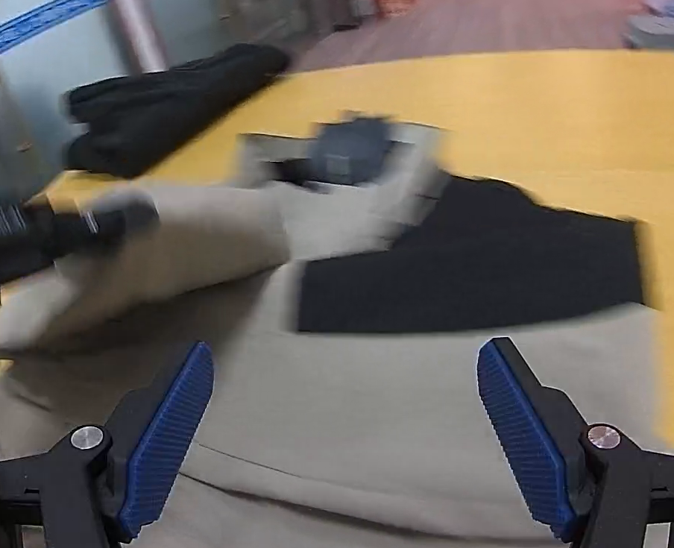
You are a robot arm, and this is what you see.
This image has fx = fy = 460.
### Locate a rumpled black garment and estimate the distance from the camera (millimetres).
(165, 106), 665 mm

